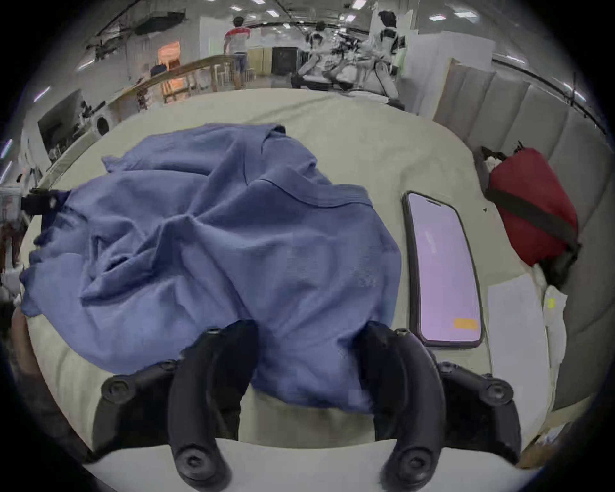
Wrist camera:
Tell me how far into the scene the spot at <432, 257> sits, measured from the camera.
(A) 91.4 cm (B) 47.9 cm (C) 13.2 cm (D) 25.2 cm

C

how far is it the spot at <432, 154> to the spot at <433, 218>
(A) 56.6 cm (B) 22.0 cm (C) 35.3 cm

B

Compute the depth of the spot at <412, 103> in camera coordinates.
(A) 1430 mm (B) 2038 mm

B

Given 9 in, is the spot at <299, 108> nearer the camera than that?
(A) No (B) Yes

A

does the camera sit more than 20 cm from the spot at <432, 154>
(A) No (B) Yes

B

